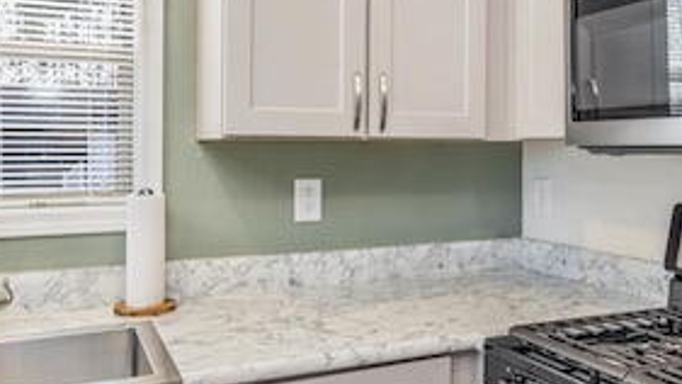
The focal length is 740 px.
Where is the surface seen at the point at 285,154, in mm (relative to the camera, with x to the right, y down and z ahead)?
(-158, -105, 2158)

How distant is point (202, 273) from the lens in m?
2.04

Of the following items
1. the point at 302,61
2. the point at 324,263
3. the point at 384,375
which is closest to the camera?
the point at 384,375

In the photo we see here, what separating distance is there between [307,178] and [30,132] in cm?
74

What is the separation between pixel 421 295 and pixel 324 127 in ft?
1.75

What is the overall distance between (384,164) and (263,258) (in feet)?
1.58

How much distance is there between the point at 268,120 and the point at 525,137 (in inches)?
28.8

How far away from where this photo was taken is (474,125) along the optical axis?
2.04m

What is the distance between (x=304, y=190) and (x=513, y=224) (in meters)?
0.76

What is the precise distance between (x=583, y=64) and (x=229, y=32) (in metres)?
0.82

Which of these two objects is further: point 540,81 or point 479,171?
point 479,171

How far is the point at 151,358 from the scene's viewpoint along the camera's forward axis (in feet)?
4.71

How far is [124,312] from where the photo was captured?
180 centimetres

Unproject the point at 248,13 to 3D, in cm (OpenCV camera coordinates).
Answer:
(-21, -42, 179)

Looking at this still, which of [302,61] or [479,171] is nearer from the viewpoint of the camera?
[302,61]

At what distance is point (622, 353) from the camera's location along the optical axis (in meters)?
1.38

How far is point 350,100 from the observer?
189cm

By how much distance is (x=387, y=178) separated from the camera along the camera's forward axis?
90.3 inches

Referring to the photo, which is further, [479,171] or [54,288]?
[479,171]

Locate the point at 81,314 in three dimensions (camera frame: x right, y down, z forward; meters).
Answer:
(-0.63, 0.30, 1.83)

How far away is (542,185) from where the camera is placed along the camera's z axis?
2402mm

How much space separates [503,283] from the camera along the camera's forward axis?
2196 millimetres

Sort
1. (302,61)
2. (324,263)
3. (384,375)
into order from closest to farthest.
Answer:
(384,375) → (302,61) → (324,263)
